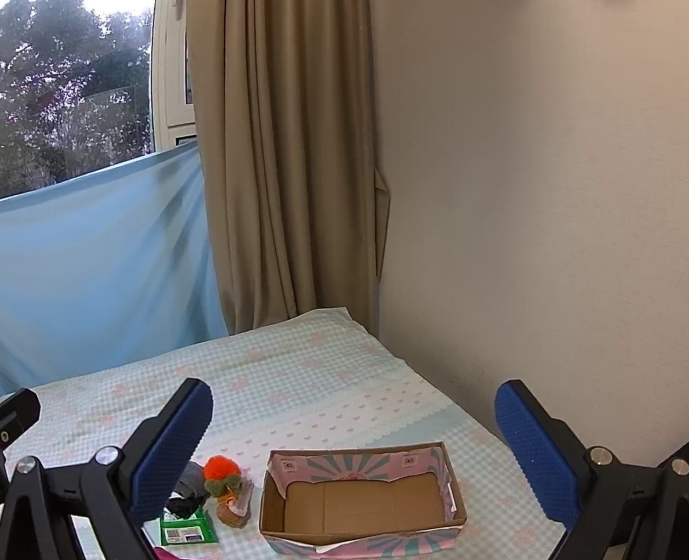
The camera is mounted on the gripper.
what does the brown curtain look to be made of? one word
fabric
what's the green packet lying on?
a checked, patterned cloth
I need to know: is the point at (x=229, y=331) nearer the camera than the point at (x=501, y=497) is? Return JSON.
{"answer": false}
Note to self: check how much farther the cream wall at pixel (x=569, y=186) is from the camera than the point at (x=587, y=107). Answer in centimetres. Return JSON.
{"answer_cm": 8.4}
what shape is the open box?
It's rectangular.
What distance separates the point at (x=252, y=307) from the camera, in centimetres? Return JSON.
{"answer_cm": 106.0}
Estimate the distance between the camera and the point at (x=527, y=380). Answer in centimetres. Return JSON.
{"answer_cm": 67.9}
